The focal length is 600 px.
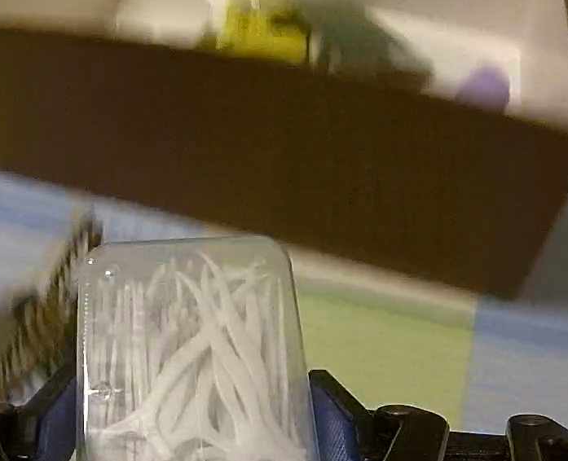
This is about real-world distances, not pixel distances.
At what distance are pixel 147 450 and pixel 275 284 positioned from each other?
0.05m

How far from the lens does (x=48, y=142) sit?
309mm

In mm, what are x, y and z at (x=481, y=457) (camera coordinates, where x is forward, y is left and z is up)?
(86, -31, -34)

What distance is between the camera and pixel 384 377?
272 millimetres

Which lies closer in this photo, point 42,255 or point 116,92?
point 116,92

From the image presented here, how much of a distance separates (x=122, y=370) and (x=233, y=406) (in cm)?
2.5

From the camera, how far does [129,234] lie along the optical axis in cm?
32.5

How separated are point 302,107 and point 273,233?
86 millimetres

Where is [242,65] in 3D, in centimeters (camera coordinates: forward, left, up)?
(23.2, 1.5, 6.4)

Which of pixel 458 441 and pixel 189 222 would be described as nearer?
pixel 458 441

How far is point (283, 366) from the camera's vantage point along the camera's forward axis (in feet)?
0.42

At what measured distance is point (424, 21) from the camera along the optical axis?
452mm

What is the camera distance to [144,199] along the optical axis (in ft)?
1.05

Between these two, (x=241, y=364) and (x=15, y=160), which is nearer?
(x=241, y=364)

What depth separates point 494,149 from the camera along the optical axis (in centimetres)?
22.4

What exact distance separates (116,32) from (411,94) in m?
0.12

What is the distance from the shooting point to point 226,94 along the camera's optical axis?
0.25 metres
